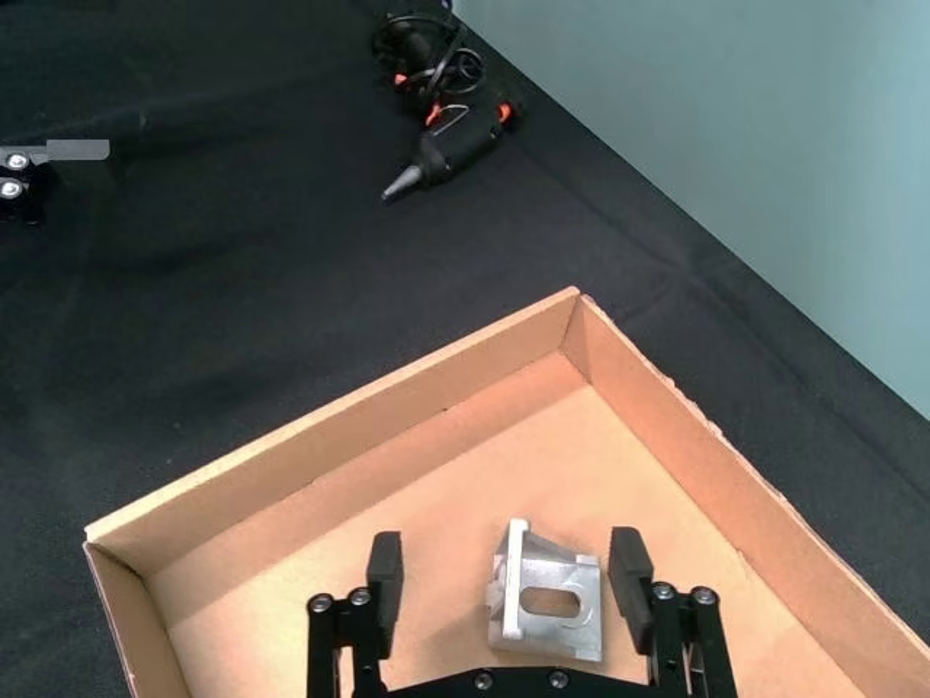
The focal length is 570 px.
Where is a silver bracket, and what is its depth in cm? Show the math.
Position in the image: (576, 578)
Edge pixels: (540, 652), (555, 544)
Span in pixels = √((555 − 540)² + (652 − 544)²) = 109 px
Real span ≈ 3.6 cm
Depth = focal length × real span ÷ span in pixels = 570 × 3.6 ÷ 109 = 18.8 cm
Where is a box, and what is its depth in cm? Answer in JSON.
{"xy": [541, 420], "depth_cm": 25.2}
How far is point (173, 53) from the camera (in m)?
0.386
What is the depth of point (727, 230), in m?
0.648
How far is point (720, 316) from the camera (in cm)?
29.6
